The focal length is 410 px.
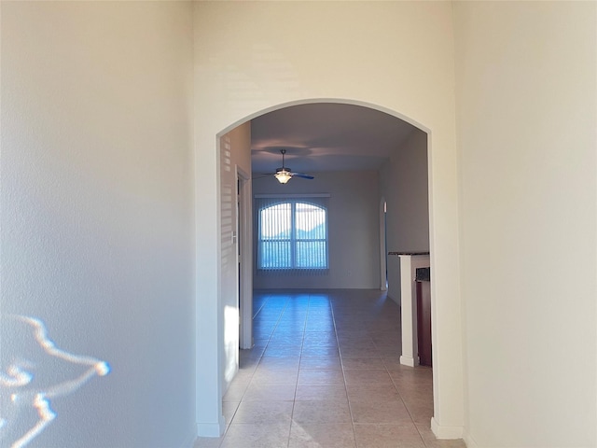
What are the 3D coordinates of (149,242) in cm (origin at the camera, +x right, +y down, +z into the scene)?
(-72, 9, 195)

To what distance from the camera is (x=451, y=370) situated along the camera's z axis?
2.57m

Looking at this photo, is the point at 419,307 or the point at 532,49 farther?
the point at 419,307

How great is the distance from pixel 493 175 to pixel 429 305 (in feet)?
7.39

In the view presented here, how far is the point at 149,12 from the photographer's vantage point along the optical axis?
201cm

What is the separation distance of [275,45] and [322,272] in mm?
8118

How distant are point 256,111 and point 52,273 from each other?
1759 mm

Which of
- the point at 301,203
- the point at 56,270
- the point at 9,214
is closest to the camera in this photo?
the point at 9,214

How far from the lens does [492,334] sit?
2047 mm

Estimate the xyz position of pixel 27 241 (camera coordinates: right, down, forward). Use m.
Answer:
(-0.77, 0.05, 1.15)

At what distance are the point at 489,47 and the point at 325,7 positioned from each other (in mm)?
1135

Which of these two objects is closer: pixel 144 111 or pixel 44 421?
pixel 44 421

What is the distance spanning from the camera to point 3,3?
3.53ft

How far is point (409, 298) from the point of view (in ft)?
13.5

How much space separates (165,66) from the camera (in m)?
2.21

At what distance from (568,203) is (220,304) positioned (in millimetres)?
2094

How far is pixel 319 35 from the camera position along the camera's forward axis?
8.74 feet

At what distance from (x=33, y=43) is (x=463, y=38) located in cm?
224

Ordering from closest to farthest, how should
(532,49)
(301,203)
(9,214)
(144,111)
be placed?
(9,214) → (532,49) → (144,111) → (301,203)

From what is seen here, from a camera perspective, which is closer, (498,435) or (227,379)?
(498,435)

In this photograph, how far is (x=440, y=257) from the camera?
260cm

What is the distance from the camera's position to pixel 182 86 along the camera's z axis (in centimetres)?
247

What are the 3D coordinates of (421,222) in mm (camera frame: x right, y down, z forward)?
(1753, -20, 5793)
